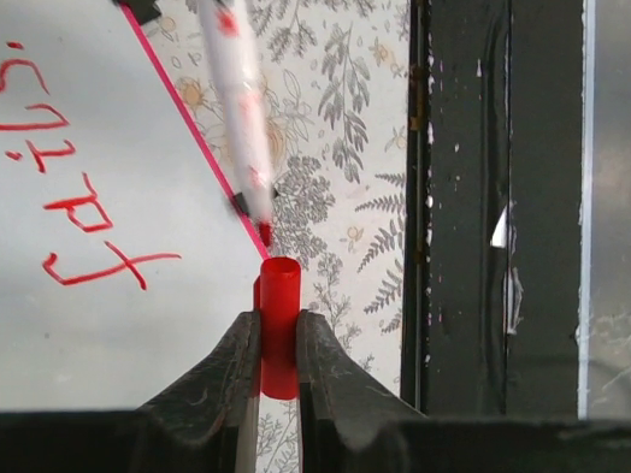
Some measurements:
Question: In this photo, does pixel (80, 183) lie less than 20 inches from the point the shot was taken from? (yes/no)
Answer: Yes.

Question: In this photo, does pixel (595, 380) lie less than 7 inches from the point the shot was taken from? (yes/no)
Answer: No.

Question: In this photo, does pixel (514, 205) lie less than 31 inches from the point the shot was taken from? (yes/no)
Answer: Yes.

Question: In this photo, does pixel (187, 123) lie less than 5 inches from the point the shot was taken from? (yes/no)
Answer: No.

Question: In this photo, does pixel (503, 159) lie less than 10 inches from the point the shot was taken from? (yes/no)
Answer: No.

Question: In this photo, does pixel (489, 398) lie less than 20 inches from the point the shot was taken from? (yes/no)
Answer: Yes.

